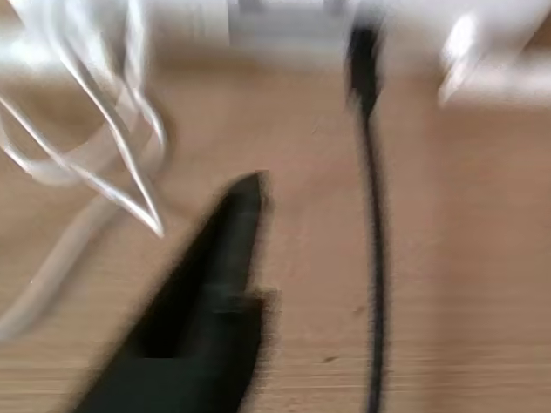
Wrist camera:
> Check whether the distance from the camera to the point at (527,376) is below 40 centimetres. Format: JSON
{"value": true}
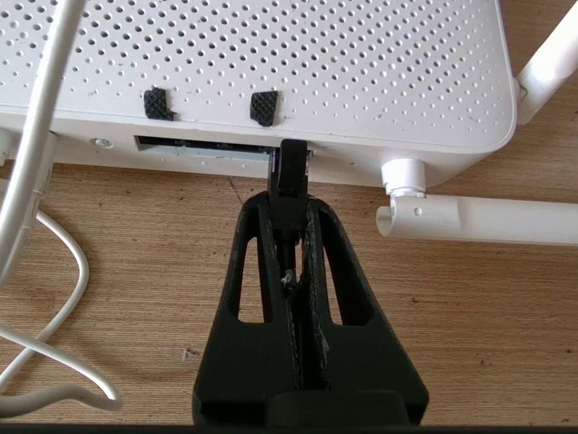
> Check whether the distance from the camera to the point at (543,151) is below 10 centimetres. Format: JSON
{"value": false}
